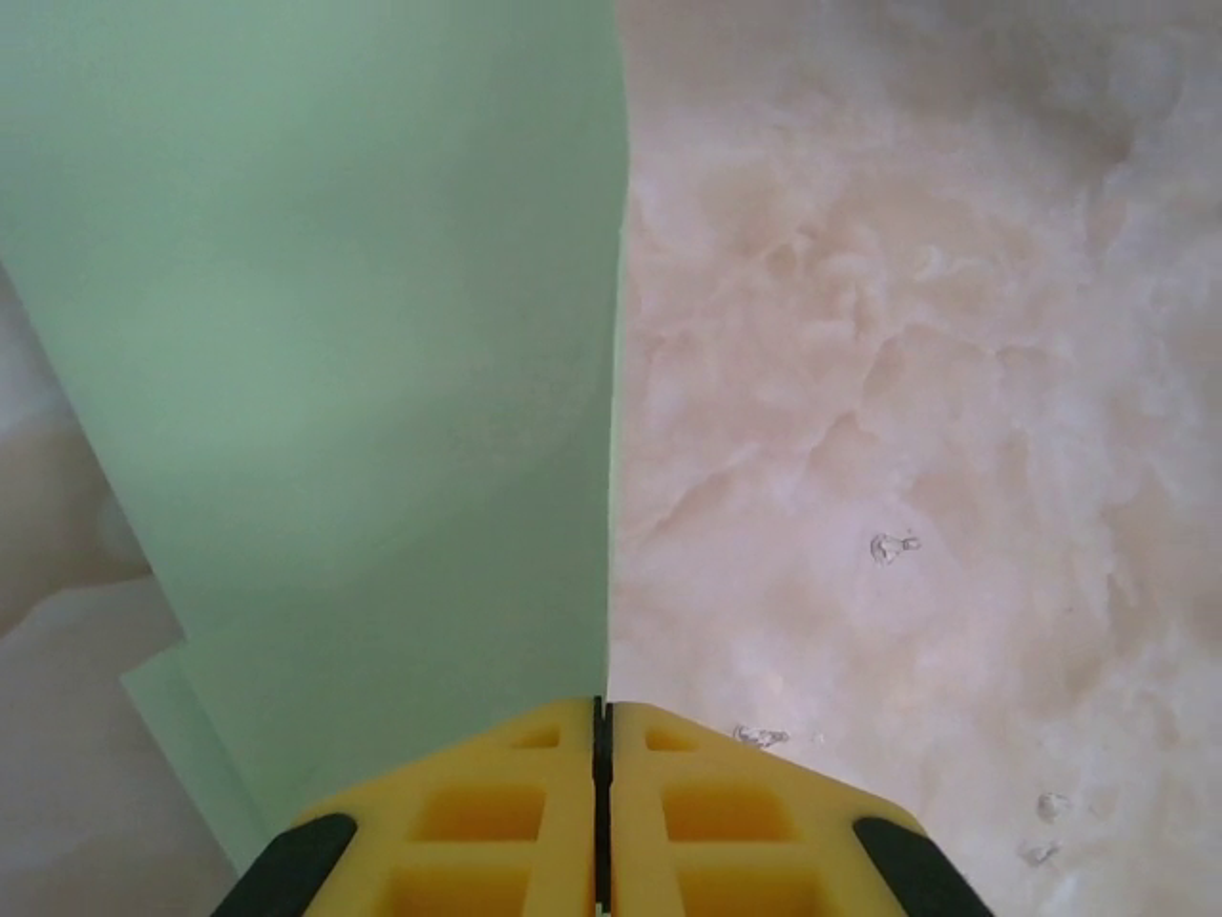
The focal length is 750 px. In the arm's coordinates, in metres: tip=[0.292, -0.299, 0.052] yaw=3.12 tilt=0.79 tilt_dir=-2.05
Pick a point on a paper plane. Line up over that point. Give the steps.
Paper plane: at (363, 325)
Going straight down, the gripper lands at: (515, 715)
Gap right in the image ≈ -0.029 m
Gap up in the image ≈ 0.064 m
Image right, in the arm's axes = (cos(yaw), sin(yaw)) = (cos(3.12), sin(3.12)) = (-1.000, 0.022)
Image up, in the arm's axes = (-sin(yaw), cos(yaw)) = (-0.022, -1.000)
Move = gap right × image right + gap up × image up = -0.029 × (-1.000, 0.022) + 0.064 × (-0.022, -1.000) = (0.028, -0.065) m
Target = tip + move = (0.292, -0.299) + (0.028, -0.065) = (0.320, -0.364) m
Distance to move = √(0.028² + (-0.065)²) = 0.071 m
Lined up to begin with (within 0.02 m)? 0.071 ≥ 0.02, so no
